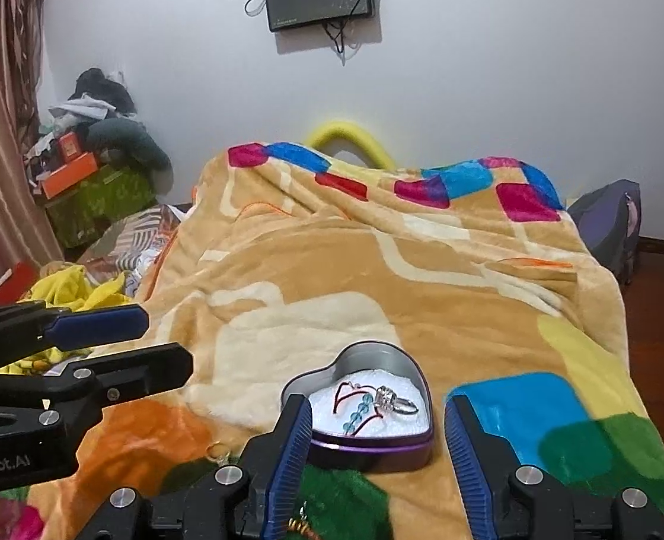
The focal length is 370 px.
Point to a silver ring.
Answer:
(398, 401)

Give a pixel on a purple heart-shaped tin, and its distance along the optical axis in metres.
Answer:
(380, 453), 0.194 metres

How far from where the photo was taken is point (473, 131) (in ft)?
4.248

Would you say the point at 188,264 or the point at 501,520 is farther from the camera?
the point at 188,264

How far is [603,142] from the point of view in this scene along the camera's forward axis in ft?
3.687

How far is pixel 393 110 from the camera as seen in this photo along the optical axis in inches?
52.75

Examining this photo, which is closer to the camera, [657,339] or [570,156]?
[657,339]

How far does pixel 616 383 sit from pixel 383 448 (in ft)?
0.710

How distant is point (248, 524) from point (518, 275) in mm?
459

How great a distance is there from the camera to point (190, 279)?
46.3 centimetres

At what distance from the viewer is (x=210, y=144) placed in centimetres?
162.1

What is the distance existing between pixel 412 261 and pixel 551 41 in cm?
126.3

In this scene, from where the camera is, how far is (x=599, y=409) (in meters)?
0.210

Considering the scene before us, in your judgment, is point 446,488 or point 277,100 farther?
point 277,100

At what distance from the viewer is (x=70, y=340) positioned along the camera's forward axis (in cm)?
14.8

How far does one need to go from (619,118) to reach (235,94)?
1.609 metres

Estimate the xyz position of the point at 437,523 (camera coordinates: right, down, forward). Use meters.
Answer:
(0.056, 0.140, 0.162)

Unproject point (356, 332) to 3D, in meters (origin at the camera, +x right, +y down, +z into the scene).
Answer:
(0.022, 0.057, 0.333)

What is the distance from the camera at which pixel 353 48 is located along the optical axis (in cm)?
123.7
